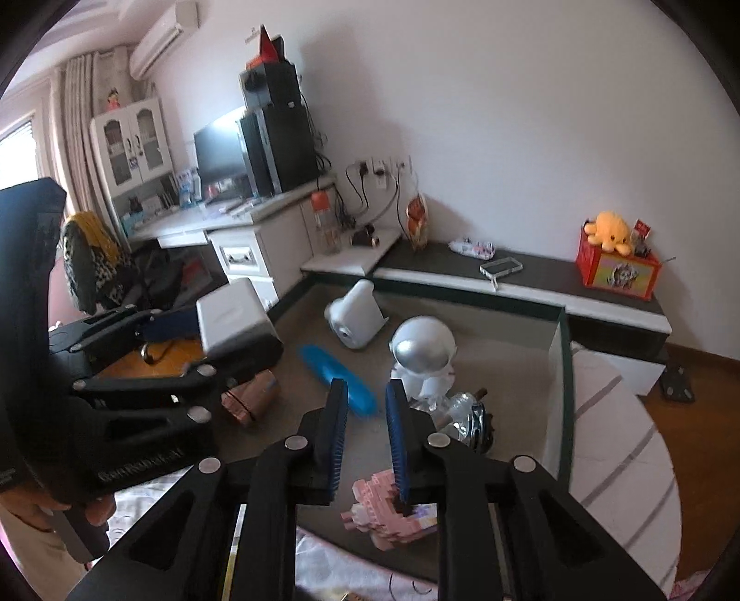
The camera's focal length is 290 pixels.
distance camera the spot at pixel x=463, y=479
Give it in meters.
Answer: Approx. 0.060 meters.
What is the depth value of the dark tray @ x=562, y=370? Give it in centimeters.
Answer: Approx. 17.7 centimeters.
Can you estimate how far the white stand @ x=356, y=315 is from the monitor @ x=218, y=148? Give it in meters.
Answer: Approx. 1.464 meters.
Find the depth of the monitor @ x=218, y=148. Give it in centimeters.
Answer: Approx. 116.2 centimeters.
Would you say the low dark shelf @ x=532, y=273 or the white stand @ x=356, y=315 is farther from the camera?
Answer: The low dark shelf.
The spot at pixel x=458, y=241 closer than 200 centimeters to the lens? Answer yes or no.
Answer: Yes.
